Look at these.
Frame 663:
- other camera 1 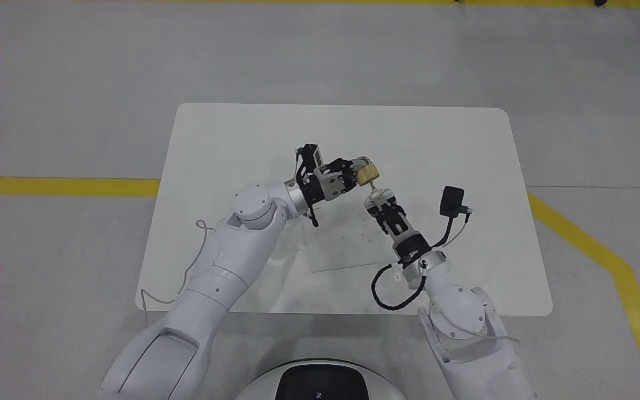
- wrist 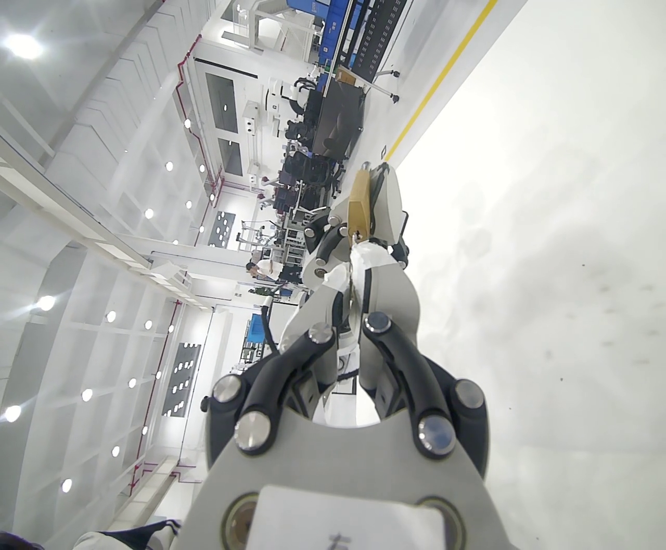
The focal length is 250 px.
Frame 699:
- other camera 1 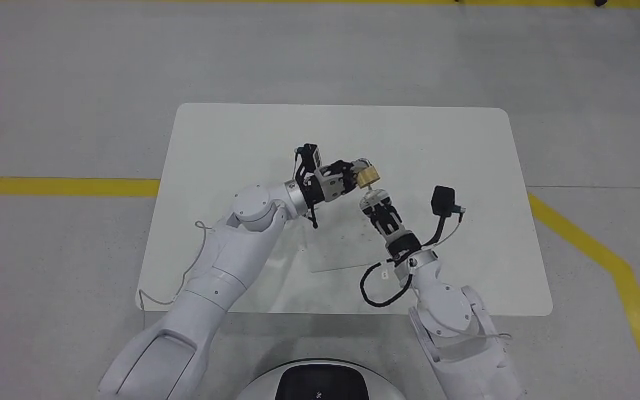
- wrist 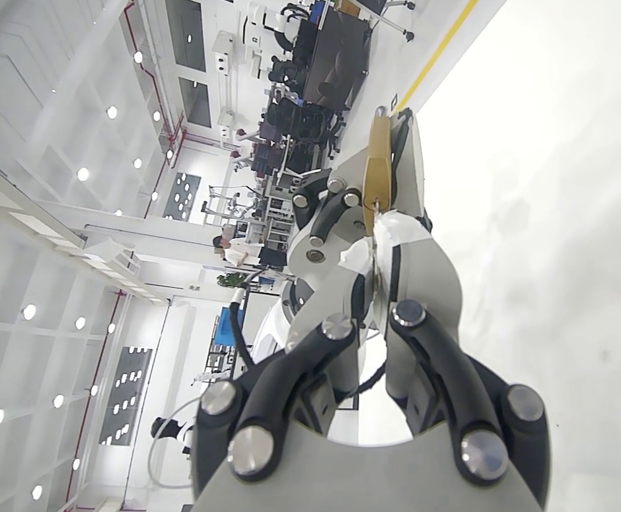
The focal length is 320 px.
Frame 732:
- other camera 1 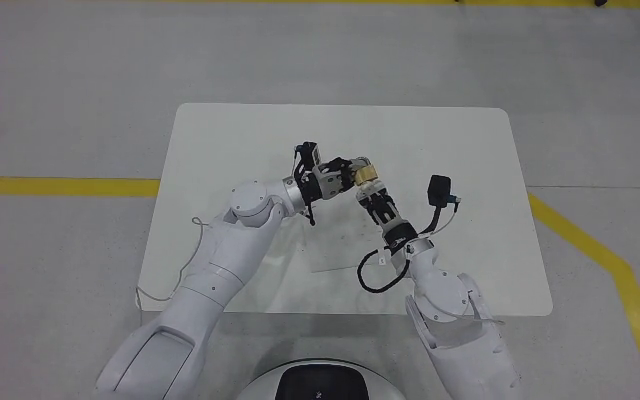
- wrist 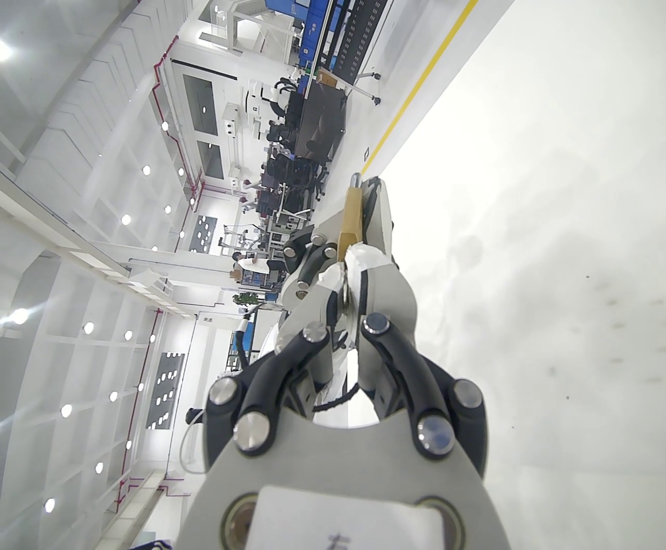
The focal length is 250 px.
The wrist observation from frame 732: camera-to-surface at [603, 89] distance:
0.19 meters
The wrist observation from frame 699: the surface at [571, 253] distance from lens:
0.22 meters
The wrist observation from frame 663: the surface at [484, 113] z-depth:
0.34 meters
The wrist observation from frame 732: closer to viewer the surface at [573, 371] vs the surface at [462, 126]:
the surface at [573, 371]
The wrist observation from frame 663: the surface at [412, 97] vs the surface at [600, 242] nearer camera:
the surface at [600, 242]
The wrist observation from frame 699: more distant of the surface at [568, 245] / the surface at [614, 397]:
the surface at [568, 245]
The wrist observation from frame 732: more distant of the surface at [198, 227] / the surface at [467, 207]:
the surface at [198, 227]
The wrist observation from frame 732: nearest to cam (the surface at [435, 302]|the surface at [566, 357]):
the surface at [566, 357]
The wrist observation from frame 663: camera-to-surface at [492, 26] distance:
1.29 meters
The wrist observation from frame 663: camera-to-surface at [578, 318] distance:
0.19 meters
